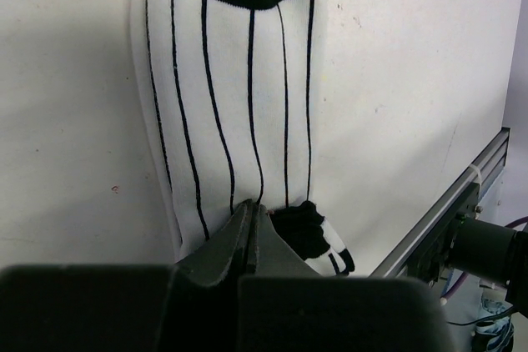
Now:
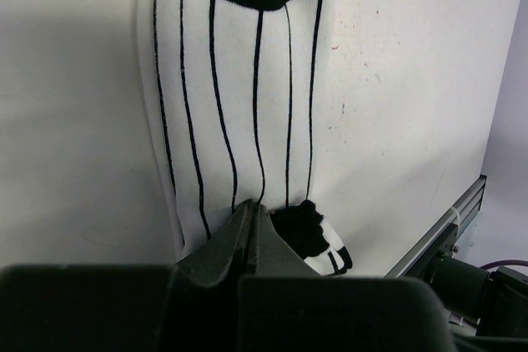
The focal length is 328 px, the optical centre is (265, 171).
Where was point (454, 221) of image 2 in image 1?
[474, 180]
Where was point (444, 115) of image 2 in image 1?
[448, 65]
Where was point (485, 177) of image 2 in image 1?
[508, 129]
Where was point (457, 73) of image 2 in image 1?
[460, 17]
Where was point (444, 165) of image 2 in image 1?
[455, 121]
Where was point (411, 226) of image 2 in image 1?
[424, 190]
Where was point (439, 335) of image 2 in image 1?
on the gripper
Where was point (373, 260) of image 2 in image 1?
[382, 230]
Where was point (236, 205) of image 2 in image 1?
moved
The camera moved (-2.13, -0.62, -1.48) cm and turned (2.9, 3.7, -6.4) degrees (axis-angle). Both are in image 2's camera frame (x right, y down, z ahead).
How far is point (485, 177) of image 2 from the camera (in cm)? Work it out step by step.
Match in image 1: (508, 129)
Lens distortion: small
Without the rotation = (508, 129) rotated by (-2.9, -3.7, 6.4) degrees = (478, 172)
Disparity in x = 478 - 485 = -7 px, too small to triangulate
Depth by eye: about 57.7 cm
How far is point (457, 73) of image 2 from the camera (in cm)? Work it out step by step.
Match in image 1: (460, 17)
Lens distortion: small
Without the rotation = (460, 17) rotated by (-2.9, -3.7, 6.4) degrees = (443, 62)
Disparity in x = 443 - 457 = -14 px
Pixels from centre = 443 - 265 = 178 px
Depth = (focal length * move right - pixels from centre * move ahead) / disparity = (328 * (-2.13) - 178 * (-1.48)) / (-14) = (-698.64 - (-263.44)) / (-14) = -435.2 / (-14) = 31.1 cm
